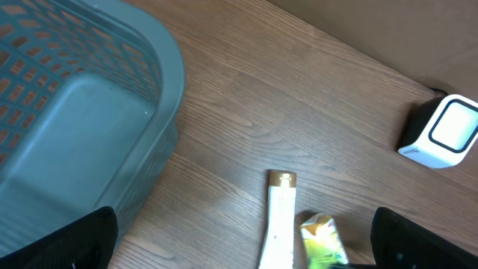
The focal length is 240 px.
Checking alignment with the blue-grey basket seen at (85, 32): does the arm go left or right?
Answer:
left
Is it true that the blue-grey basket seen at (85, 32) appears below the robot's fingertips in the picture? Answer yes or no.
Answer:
no
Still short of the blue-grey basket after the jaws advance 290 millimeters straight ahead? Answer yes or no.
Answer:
no
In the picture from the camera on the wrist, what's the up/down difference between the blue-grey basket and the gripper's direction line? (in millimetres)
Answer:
up by 58 millimeters
